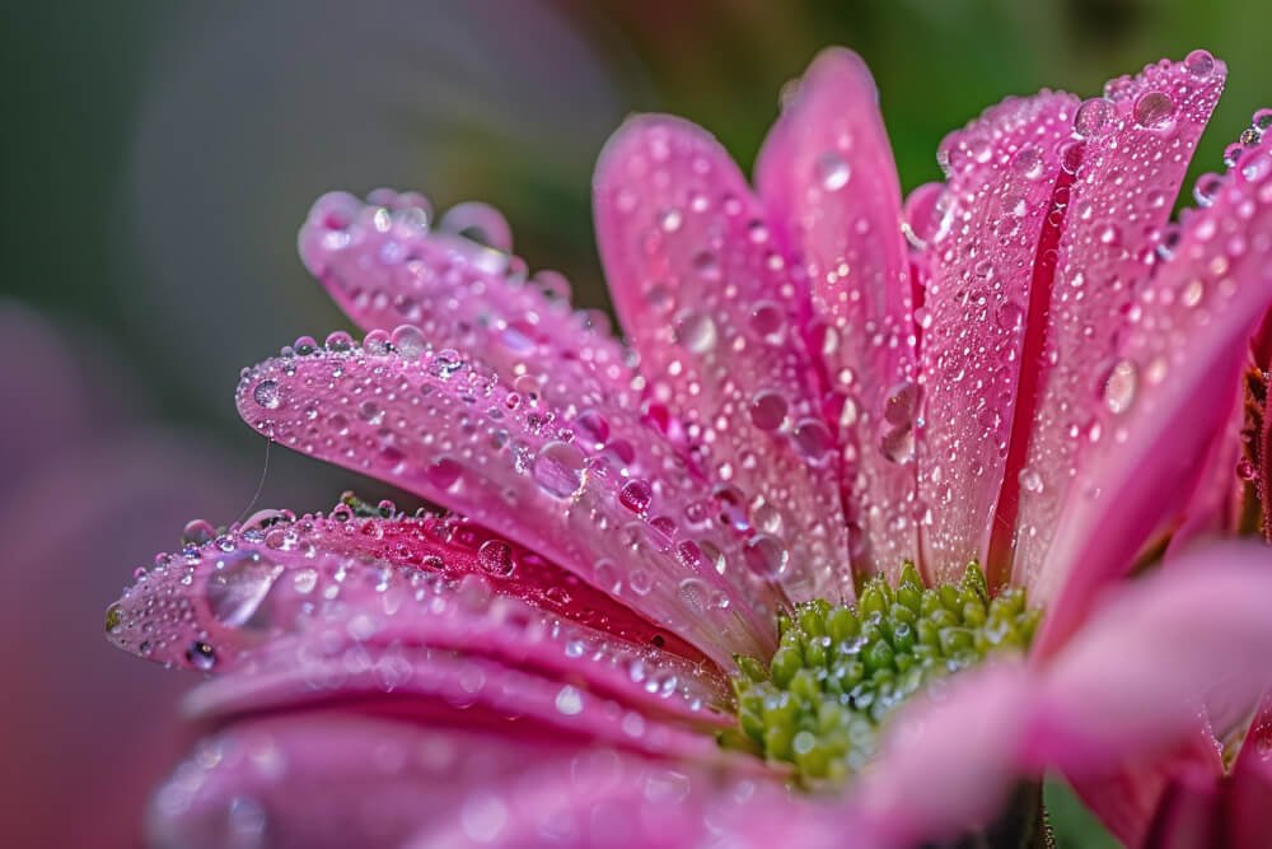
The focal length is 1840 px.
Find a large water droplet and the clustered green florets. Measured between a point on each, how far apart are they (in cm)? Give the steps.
Large water droplet: pixel (241, 588), depth ≈ 5.7 cm
Clustered green florets: pixel (868, 665), depth ≈ 6.5 cm
Offset across the image ≈ 2.1 cm
Depth offset = 6.5 - 5.7 = 0.8 cm
Distance = √(offset across the image² + depth offset²) = √(2.1² + 0.8²) = 2.2 cm
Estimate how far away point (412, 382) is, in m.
0.06
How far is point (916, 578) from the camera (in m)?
0.07
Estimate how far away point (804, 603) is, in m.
0.07
